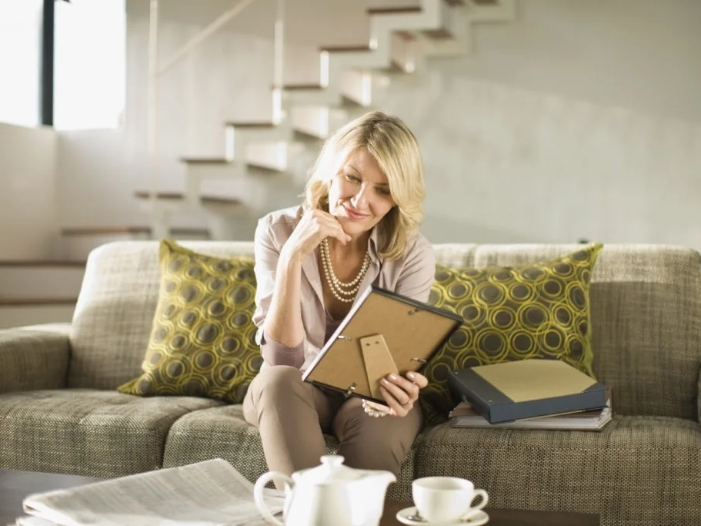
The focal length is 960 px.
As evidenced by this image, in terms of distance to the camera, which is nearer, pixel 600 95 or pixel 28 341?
pixel 28 341

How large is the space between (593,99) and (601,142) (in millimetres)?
236

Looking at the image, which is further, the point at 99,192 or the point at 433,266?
the point at 99,192

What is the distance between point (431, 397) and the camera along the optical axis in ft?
7.56

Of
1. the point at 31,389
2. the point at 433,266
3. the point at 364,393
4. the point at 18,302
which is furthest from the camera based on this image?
the point at 18,302

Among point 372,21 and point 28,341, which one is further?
point 372,21

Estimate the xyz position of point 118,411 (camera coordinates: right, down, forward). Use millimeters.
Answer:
(-540, 346, 2235)

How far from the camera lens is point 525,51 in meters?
5.29

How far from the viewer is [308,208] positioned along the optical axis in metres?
2.17

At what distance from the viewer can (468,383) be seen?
2127 millimetres

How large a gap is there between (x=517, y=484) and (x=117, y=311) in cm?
132

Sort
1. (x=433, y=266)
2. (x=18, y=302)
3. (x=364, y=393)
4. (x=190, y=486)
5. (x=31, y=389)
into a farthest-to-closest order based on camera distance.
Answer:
1. (x=18, y=302)
2. (x=31, y=389)
3. (x=433, y=266)
4. (x=364, y=393)
5. (x=190, y=486)

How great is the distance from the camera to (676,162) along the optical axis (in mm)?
5044

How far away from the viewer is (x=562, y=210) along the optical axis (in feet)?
17.1

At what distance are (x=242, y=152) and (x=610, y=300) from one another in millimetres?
3305

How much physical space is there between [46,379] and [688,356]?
5.57 ft

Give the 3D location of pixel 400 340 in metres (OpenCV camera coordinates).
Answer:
(0.09, 0.14, 1.74)

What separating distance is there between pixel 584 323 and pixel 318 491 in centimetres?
138

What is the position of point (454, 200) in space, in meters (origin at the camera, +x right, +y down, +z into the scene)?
(0.59, -0.35, 5.42)

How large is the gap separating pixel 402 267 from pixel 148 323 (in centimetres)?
93

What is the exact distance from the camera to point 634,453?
1.96 meters

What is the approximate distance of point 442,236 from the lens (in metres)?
5.44

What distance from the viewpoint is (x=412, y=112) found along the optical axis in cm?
548
